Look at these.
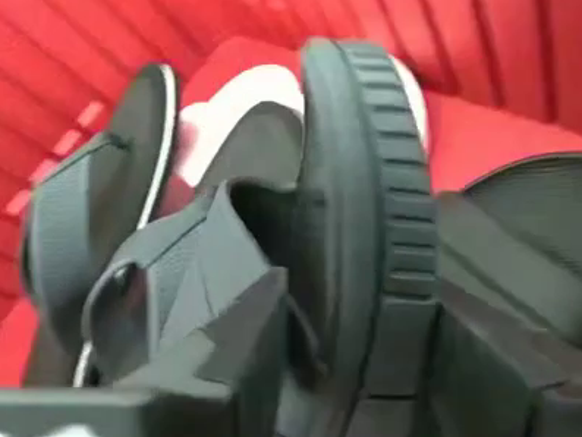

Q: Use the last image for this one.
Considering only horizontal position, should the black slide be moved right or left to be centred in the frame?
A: left
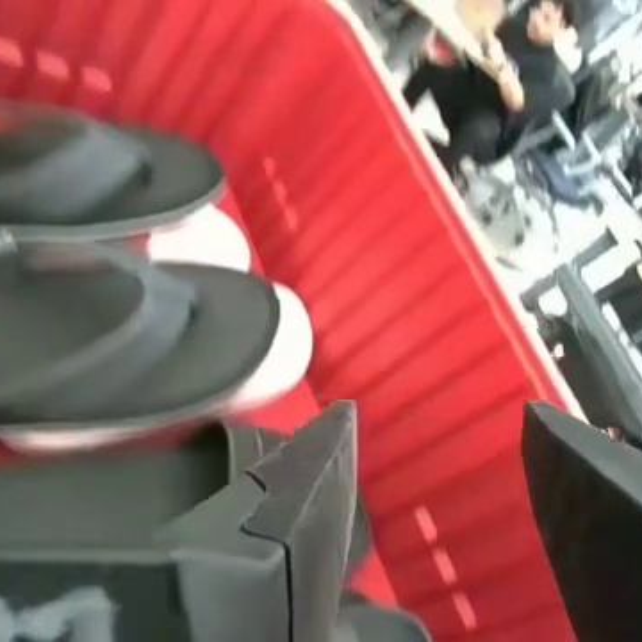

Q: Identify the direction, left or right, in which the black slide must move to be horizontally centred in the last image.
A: right
